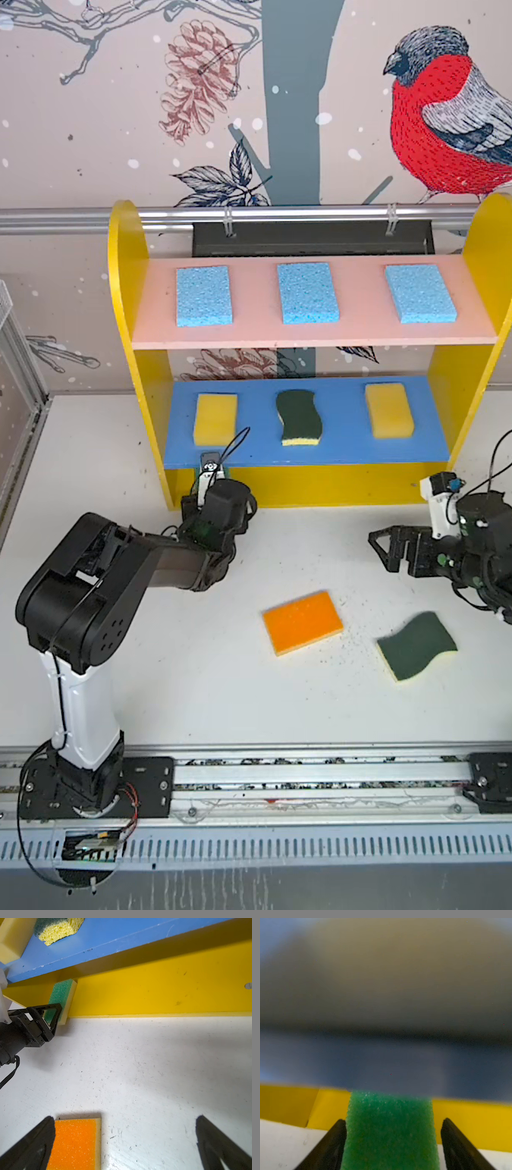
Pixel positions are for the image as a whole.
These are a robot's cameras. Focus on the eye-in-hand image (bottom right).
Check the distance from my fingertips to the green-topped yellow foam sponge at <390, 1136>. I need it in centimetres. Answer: 1.5
